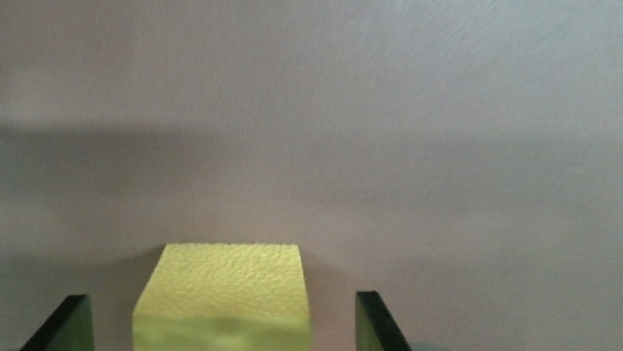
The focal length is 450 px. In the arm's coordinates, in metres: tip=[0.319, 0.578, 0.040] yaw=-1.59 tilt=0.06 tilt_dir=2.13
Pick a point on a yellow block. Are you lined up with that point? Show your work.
Yellow block: at (220, 317)
Going straight down, the gripper lands at: (225, 298)
Error right in the image ~ 0.000 m
Error up in the image ~ 0.002 m
Image right, in the arm's axes = (cos(yaw), sin(yaw)) = (cos(-1.59), sin(-1.59)) = (-0.019, -1.000)
Image up, in the arm's axes = (-sin(yaw), cos(yaw)) = (1.000, -0.019)
Move = error right * image right + error up * image up = 0.000 * (-0.019, -1.000) + 0.002 * (1.000, -0.019) = (0.002, 0.000) m
New position = tip + move = (0.319, 0.578) + (0.002, 0.000) = (0.321, 0.578) m
Length of the move = sqrt(0.002**2 + 0.000**2) = 0.002 m
Lined up (within 0.02 m)? 0.002 < 0.02, so yes
